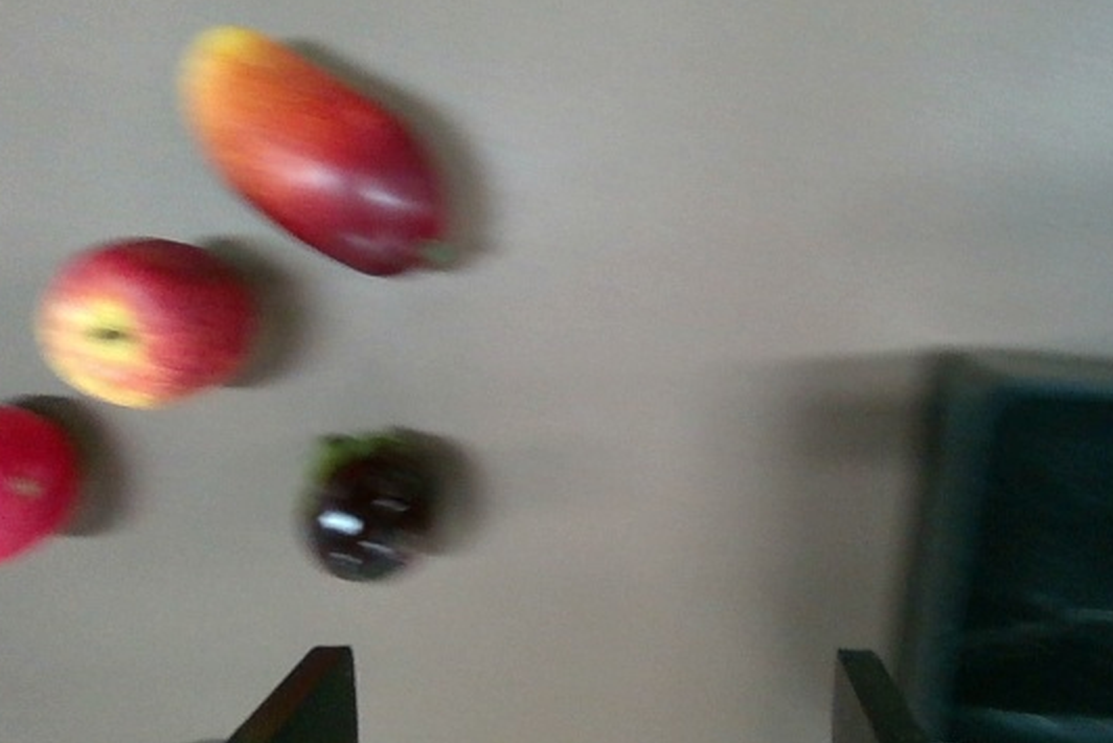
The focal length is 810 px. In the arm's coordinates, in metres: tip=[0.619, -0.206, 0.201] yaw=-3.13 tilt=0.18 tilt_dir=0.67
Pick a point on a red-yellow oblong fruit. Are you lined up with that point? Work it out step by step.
Red-yellow oblong fruit: at (291, 137)
Where the gripper would land: (685, 436)
Offset right in the picture ≈ -0.140 m
Offset up in the picture ≈ 0.128 m
Picture right, in the arm's axes = (cos(yaw), sin(yaw)) = (cos(-3.13), sin(-3.13)) = (-1.000, -0.012)
Picture up, in the arm's axes = (-sin(yaw), cos(yaw)) = (0.012, -1.000)
Move = offset right * picture right + offset up * picture up = -0.140 * (-1.000, -0.012) + 0.128 * (0.012, -1.000) = (0.142, -0.126) m
Target = tip + move = (0.619, -0.206) + (0.142, -0.126) = (0.761, -0.332) m
Distance to move = sqrt(0.142^2 + (-0.126)^2) = 0.190 m
Lined up (within 0.02 m)? 0.190 >= 0.02, so no
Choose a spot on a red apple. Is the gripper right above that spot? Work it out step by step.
Red apple: at (147, 323)
Where the gripper would land: (685, 436)
Offset right in the picture ≈ -0.207 m
Offset up in the picture ≈ 0.059 m
Picture right, in the arm's axes = (cos(yaw), sin(yaw)) = (cos(-3.13), sin(-3.13)) = (-1.000, -0.012)
Picture up, in the arm's axes = (-sin(yaw), cos(yaw)) = (0.012, -1.000)
Move = offset right * picture right + offset up * picture up = -0.207 * (-1.000, -0.012) + 0.059 * (0.012, -1.000) = (0.208, -0.057) m
Target = tip + move = (0.619, -0.206) + (0.208, -0.057) = (0.827, -0.263) m
Distance to move = sqrt(0.208^2 + (-0.057)^2) = 0.216 m
Lined up (within 0.02 m)? 0.216 >= 0.02, so no
